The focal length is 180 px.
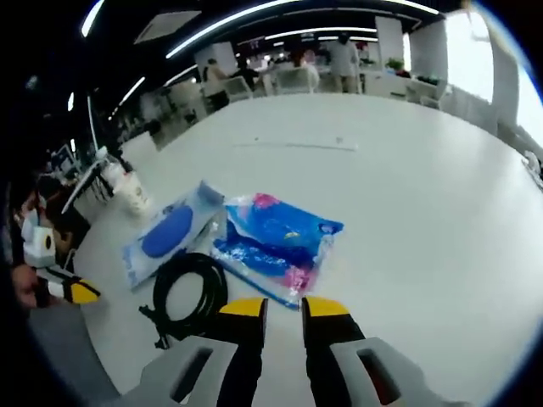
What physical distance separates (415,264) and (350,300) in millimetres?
85

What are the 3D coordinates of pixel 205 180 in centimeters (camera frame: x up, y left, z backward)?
(6.3, 15.1, -34.1)

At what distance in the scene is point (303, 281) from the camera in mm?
164

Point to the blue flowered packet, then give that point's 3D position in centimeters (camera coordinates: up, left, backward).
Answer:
(278, 242), at (-3.2, 0.1, -18.7)

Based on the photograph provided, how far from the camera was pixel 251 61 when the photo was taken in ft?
7.807

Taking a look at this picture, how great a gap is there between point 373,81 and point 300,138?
9.231 ft

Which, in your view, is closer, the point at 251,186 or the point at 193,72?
the point at 251,186

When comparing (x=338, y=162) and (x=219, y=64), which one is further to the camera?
(x=219, y=64)

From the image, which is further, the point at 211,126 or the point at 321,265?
the point at 211,126

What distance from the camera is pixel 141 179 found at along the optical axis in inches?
18.20

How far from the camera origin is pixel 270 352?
0.126 metres

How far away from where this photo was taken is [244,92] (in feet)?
7.550

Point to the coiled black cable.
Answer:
(187, 294)

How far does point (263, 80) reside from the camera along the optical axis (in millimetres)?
2544

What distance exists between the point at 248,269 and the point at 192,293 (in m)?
0.078

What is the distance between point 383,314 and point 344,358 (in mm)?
118

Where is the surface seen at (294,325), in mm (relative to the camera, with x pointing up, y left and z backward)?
(-105, -14, -141)

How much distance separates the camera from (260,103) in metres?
0.756

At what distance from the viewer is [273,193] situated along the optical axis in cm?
27.0
